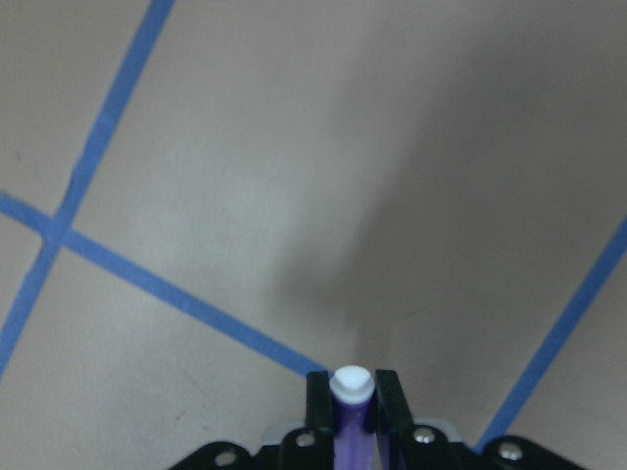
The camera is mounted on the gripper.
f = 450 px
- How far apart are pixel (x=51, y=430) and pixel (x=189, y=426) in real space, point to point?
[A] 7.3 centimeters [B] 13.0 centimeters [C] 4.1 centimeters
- A
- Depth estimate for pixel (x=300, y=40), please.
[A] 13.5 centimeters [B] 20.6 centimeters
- B
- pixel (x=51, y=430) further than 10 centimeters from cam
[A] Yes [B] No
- A
